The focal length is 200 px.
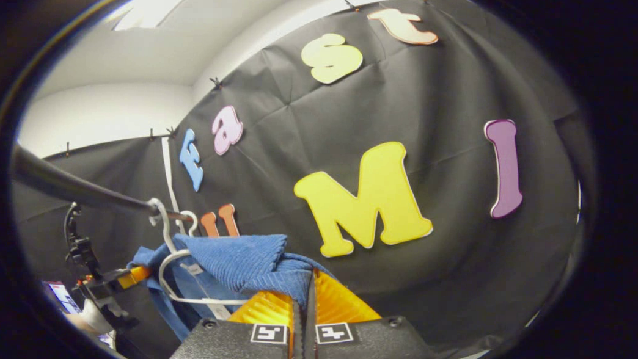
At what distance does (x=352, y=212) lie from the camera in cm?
55.0

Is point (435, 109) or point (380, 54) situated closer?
point (435, 109)

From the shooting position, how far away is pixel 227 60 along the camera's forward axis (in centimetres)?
147.8

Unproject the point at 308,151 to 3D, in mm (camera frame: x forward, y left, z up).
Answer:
(636, 32, 104)

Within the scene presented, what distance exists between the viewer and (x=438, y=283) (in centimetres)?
43.7

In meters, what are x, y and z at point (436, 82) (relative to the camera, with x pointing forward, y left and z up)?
(0.446, -0.362, 0.342)

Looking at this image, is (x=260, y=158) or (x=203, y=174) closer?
(x=260, y=158)

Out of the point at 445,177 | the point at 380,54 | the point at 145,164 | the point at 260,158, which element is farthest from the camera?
the point at 145,164

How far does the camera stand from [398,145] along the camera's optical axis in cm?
50.1

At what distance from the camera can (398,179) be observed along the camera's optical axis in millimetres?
498

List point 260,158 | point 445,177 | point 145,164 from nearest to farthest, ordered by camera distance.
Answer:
point 445,177 < point 260,158 < point 145,164

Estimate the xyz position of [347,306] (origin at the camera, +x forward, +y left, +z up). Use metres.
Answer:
(0.080, -0.017, -0.074)

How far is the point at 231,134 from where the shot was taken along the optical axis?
2.615ft

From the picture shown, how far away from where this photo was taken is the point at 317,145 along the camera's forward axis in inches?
24.63

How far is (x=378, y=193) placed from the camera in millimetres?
520

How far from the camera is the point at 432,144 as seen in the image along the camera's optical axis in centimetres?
46.6

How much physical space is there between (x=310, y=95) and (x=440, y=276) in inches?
31.67

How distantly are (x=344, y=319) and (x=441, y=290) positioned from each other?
616 mm

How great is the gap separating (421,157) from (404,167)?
0.190ft

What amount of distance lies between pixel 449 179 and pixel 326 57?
63.8 cm

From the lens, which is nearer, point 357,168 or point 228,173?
point 357,168

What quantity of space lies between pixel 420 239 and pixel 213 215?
2.951 ft

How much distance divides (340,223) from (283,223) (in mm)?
220
